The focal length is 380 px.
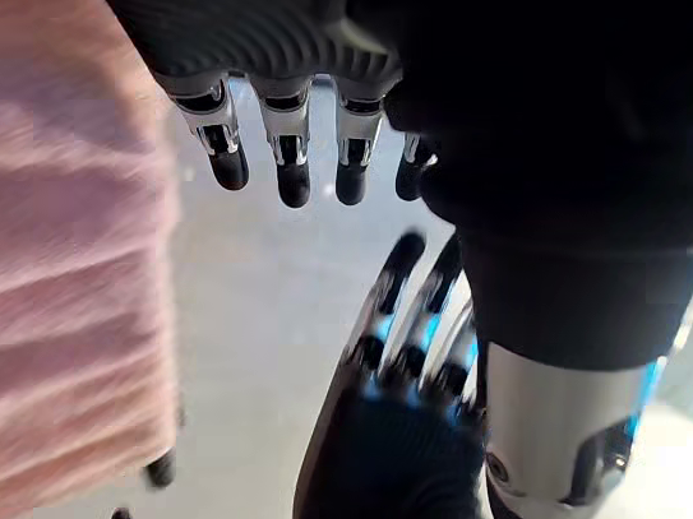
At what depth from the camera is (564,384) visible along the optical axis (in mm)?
76

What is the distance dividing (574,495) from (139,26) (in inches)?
5.19

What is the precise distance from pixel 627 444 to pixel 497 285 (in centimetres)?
5.2

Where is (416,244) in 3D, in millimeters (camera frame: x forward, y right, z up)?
(228, 42, 9)

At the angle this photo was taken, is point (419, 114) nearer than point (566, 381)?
Yes

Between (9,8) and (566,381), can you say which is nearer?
(566,381)

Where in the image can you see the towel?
[47,256]

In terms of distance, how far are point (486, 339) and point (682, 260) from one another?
0.038 m

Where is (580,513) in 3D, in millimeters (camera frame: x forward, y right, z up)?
(87, 55, -59)

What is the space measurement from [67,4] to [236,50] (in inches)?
4.12

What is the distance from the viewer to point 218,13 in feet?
0.225

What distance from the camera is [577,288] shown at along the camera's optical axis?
0.062 metres

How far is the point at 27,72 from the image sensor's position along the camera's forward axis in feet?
0.436

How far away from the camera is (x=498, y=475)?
9.4 cm

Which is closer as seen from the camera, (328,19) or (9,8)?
(328,19)

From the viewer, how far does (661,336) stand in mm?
67

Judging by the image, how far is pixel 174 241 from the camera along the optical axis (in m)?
0.188

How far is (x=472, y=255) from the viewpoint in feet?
0.234
